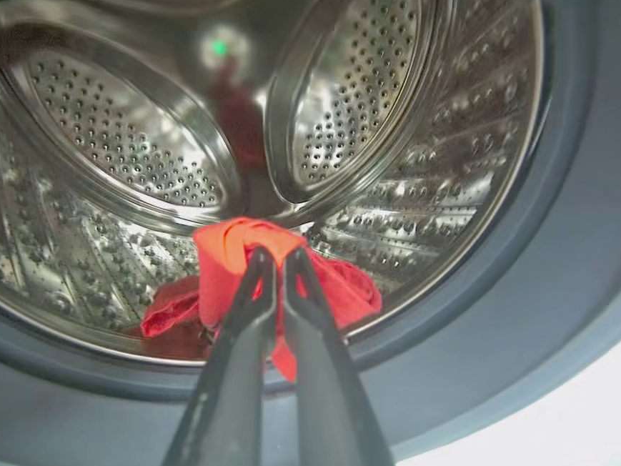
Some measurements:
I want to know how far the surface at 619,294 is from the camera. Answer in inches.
Maybe 5.8 inches.

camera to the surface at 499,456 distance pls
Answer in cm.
Approximately 23.2 centimetres.

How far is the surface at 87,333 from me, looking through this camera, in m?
Roughly 0.231 metres from the viewpoint.

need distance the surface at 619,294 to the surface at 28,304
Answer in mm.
I get 309 millimetres.

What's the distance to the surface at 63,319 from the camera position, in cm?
Approximately 22.4 centimetres.

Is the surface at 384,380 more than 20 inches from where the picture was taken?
no

